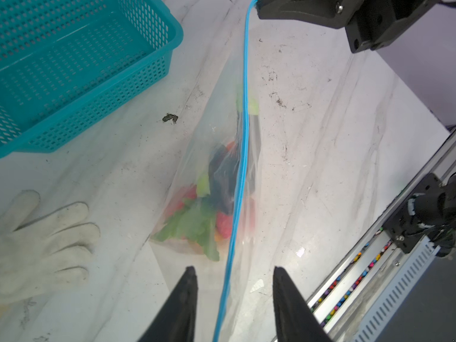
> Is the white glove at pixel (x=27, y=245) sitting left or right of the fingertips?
Left.
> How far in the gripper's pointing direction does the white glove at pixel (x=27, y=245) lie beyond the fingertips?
Around 17.8 cm.
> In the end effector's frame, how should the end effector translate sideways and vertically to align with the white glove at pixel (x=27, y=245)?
33.6 cm to the left and 16.7 cm down.
